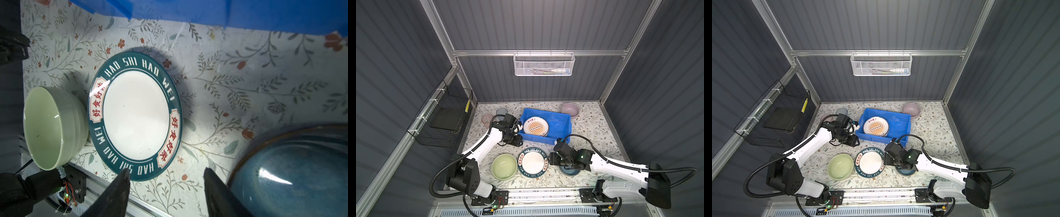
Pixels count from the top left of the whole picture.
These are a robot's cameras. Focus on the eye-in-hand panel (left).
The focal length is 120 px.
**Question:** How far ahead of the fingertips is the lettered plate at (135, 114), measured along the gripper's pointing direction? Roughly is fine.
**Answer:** 0.12 m

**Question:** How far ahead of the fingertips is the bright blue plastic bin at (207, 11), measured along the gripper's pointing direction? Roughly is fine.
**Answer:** 0.10 m

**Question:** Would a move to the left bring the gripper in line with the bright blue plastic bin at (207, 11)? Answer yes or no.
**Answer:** no

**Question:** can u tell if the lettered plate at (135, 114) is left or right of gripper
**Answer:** left

